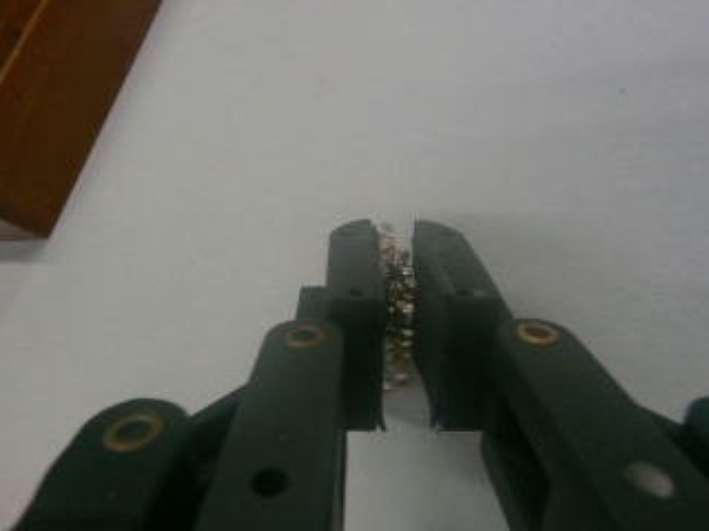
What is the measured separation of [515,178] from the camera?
0.125 meters

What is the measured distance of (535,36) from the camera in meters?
0.140

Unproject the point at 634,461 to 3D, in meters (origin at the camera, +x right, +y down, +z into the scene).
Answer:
(0.029, 0.020, 0.049)

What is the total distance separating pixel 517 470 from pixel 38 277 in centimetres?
25.5

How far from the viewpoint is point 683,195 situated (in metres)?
0.102

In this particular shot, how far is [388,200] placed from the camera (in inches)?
5.64

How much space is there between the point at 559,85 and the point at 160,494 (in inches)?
5.18

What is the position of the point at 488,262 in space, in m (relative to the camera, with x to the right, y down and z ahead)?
(0.033, -0.001, 0.119)

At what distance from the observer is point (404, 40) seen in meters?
0.170

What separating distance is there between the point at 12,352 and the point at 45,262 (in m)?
0.048

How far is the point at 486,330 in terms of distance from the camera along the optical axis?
0.079m

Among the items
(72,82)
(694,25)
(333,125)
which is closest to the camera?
(694,25)

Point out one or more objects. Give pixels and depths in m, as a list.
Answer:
- box (32, 109): 0.247 m

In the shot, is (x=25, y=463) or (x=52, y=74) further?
(x=52, y=74)

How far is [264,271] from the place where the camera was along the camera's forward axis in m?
0.158

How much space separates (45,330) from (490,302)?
0.216 metres

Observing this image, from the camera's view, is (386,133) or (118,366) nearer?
(386,133)

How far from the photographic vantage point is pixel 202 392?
0.150m
